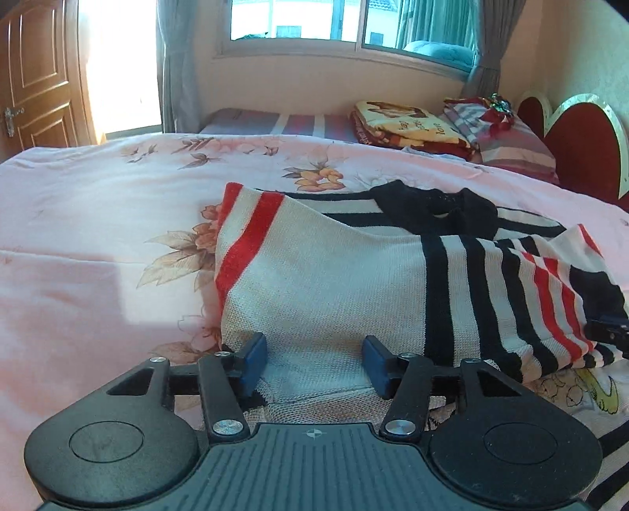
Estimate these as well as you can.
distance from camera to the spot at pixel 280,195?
Approximately 22.5 cm
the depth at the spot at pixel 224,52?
Approximately 135.4 cm
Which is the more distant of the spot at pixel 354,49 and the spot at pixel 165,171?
The spot at pixel 354,49
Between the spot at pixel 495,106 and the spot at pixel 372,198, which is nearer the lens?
The spot at pixel 372,198
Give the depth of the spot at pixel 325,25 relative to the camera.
Approximately 138.1 cm
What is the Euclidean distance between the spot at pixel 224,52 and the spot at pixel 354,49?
Approximately 78.4 cm
